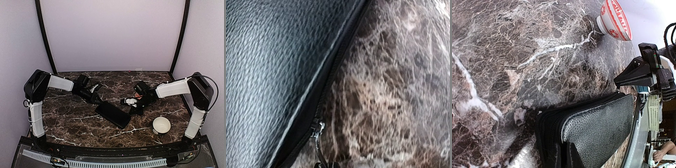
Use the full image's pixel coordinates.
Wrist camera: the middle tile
[request] I'm wondering how far the black case at x=258, y=65 is from the spot at x=423, y=159. Report lengths in millimeters. No need to be exact. Number only.
[reply] 126
[request] How far is the black case at x=258, y=65 from where the picture was taken, in millimeters? No need to be exact. Number only.
[reply] 71
[request] Compute the depth of the spot at x=392, y=33 in camera coordinates. Report lengths in millimeters. No need to be exact. Number only.
[reply] 111
[request] Which one is deeper in the image, the spot at x=357, y=71 or the spot at x=311, y=62?
[reply] spot at x=357, y=71
[request] between the spot at x=421, y=117 and the spot at x=309, y=73 which is further from camera
[reply] spot at x=421, y=117
[request] In this picture, how far from the camera is the spot at x=389, y=28, in millimeters? No need to be exact. Number only.
[reply] 111
[request] Can you tell how far the spot at x=423, y=159 is from the camera, in millimeters? No need to be exact. Number only.
[reply] 105
